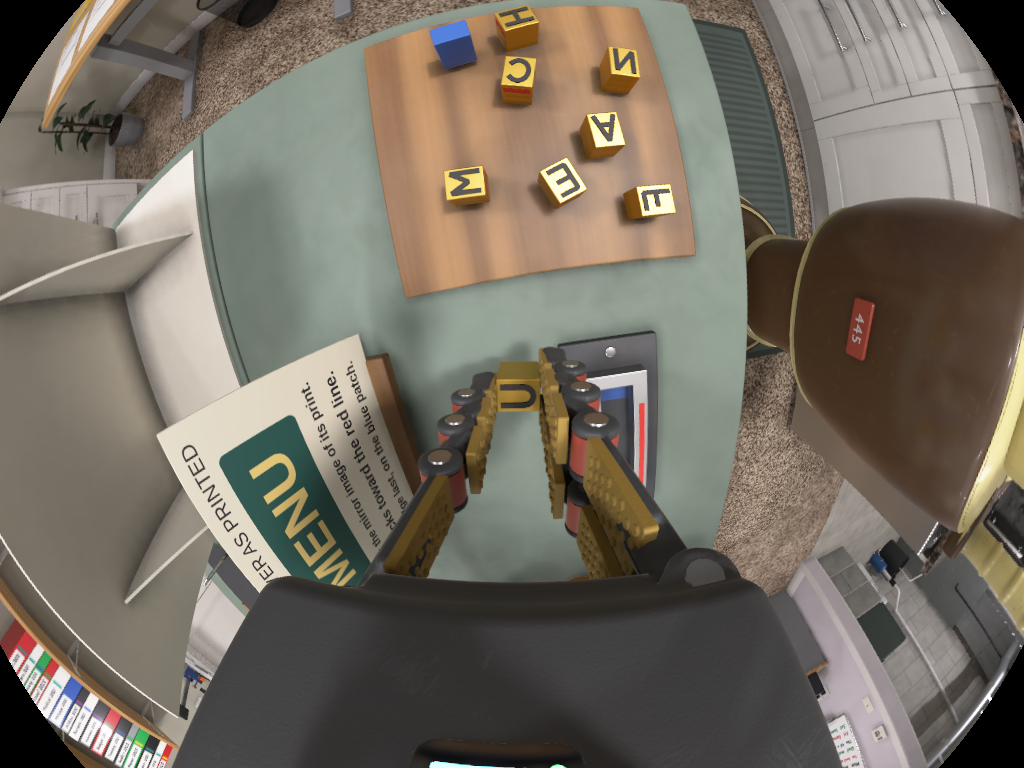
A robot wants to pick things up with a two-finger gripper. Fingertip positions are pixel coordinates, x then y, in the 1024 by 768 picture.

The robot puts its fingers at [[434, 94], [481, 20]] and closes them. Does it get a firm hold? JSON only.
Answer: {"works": true}

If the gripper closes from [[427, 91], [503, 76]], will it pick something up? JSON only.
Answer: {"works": false, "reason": "slips"}

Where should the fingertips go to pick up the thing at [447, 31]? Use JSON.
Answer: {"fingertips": [[422, 65], [496, 47]]}

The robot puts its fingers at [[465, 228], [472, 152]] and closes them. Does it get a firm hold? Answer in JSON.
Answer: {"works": true}

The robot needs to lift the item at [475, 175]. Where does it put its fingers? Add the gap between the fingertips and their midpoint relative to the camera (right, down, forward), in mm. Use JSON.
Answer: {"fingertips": [[436, 195], [507, 184]], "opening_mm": 44, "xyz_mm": [-24, -118, 186]}

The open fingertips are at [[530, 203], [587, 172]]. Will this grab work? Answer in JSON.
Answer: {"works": true}

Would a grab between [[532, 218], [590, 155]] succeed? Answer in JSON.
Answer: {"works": false, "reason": "blocked"}

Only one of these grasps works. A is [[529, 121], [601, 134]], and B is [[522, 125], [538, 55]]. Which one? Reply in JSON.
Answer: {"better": "B", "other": "misses"}

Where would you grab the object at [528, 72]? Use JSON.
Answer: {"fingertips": [[487, 84], [552, 89]]}

